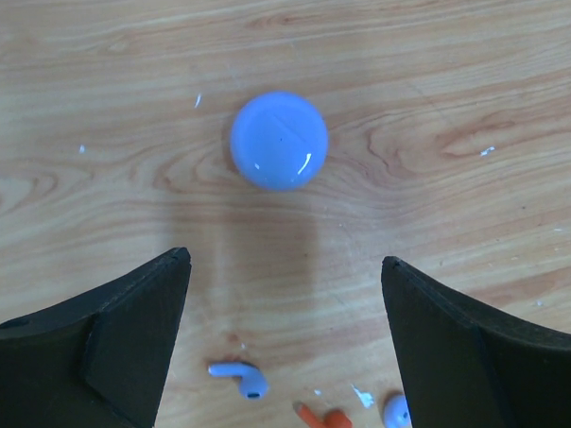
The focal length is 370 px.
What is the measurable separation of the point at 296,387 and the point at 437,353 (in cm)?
13.7

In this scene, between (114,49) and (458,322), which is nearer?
(458,322)

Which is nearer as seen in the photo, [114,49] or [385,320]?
[114,49]

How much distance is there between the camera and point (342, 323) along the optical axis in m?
0.21

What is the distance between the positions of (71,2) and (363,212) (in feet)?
0.61

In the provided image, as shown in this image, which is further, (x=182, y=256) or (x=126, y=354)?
(x=182, y=256)

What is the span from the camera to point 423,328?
10.1 cm

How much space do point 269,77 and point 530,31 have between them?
6.06 inches

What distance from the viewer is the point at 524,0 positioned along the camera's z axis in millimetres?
209

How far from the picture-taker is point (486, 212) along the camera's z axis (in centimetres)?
21.4

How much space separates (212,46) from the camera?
0.19 metres

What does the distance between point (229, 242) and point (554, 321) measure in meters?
0.20

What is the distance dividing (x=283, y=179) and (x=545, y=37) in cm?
17.6

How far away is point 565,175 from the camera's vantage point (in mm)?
218

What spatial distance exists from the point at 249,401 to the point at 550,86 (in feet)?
0.82

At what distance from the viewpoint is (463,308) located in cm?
8.9

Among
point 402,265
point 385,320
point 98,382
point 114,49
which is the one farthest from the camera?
point 385,320

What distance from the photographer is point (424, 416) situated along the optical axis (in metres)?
0.10

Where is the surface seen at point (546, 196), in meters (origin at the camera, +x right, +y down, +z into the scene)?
(0.156, -0.011, 0.218)

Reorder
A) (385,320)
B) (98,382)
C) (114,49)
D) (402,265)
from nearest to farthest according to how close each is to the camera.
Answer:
(98,382) < (402,265) < (114,49) < (385,320)

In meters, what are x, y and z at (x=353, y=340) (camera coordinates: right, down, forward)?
(0.039, 0.072, 0.210)

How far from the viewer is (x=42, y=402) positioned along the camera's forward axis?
64 mm

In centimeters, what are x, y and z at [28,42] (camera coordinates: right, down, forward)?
(-12.9, -8.6, 18.3)
